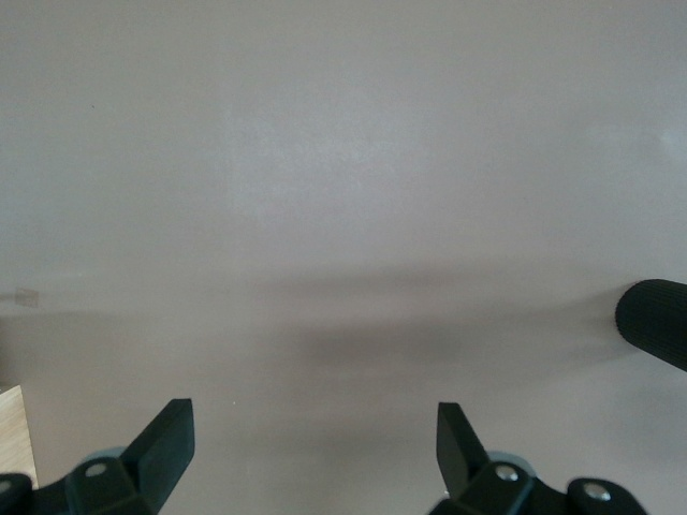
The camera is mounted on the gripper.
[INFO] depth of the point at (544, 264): 53.4 cm
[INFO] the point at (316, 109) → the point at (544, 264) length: 35.1 cm
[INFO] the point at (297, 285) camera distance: 53.5 cm
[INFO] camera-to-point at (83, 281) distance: 53.4 cm
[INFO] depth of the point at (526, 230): 52.9 cm
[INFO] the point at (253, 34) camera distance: 49.9 cm
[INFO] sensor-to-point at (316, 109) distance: 51.0 cm
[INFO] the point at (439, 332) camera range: 54.4 cm
